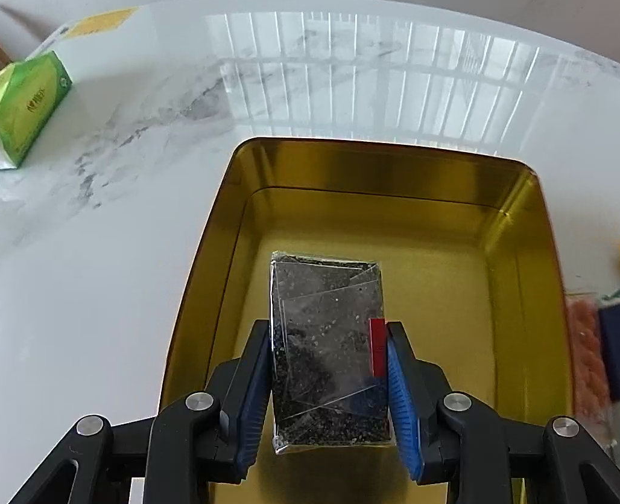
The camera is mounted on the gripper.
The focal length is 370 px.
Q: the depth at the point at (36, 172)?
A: Its depth is about 280 mm.
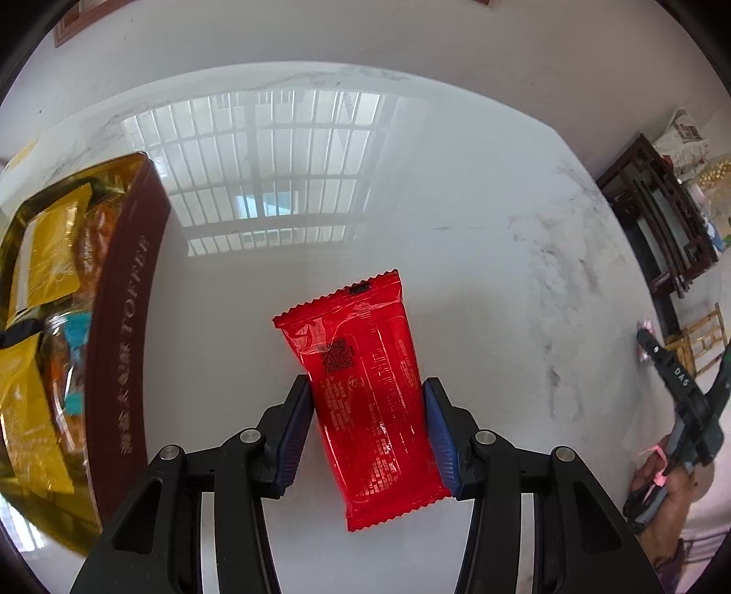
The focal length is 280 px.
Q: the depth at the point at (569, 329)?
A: Its depth is about 194 mm.
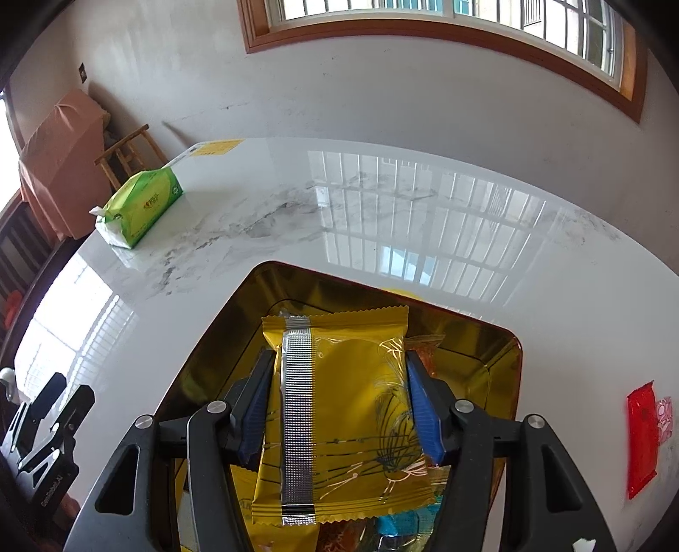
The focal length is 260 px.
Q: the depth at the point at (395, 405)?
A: Its depth is about 87 mm.
